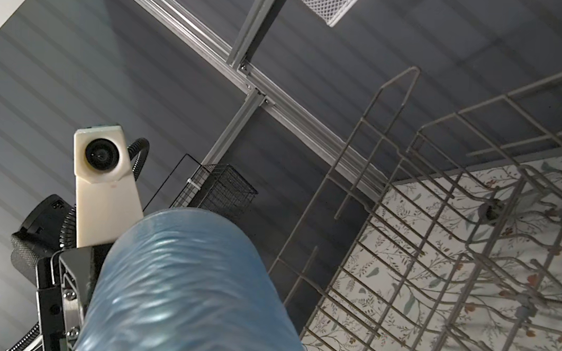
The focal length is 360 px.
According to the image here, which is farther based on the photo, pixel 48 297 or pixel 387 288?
pixel 387 288

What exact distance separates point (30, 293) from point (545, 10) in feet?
3.044

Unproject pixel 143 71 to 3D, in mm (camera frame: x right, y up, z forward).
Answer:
(-333, 234, 811)

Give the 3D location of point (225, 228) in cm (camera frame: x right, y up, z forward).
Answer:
(-2.4, -2.0, 14.3)

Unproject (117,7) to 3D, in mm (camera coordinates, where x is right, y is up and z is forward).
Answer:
(-398, 383, 810)

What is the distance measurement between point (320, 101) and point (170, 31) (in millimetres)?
394

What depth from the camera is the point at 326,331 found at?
726 mm

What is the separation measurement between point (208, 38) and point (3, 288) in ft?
2.306

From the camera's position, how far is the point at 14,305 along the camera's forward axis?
637mm

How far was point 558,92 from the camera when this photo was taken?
565 mm

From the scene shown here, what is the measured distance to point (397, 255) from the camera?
2.352 feet

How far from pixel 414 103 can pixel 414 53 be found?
0.109 metres

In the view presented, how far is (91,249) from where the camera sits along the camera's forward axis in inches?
7.50

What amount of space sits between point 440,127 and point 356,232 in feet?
1.088

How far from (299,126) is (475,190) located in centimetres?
38.7

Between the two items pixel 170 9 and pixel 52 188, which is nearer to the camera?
pixel 52 188

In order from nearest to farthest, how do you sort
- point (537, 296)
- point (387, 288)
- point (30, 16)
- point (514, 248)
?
point (537, 296), point (514, 248), point (387, 288), point (30, 16)

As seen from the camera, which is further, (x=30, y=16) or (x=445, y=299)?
(x=30, y=16)

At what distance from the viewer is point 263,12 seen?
67.1 cm

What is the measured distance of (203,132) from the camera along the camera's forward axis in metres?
0.844

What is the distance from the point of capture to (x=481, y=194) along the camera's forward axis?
0.656 meters

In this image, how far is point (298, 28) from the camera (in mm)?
707

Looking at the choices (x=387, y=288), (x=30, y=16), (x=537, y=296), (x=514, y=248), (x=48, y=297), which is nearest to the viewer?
(x=48, y=297)
